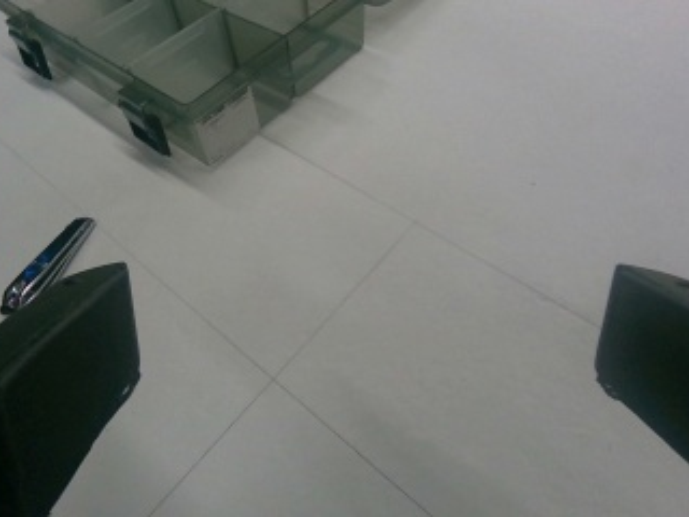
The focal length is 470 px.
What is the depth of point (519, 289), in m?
0.190
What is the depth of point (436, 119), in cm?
24.6
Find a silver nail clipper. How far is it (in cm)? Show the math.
Location: (46, 268)
Edge pixels: (3, 313), (94, 222)
Apparent size = √((94 − 3)² + (313 − 222)²) = 129 px
Real size ≈ 5.6 cm
Depth = focal length × real size / apparent size = 470 × 5.6 / 129 = 20.4 cm
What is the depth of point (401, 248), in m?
0.206
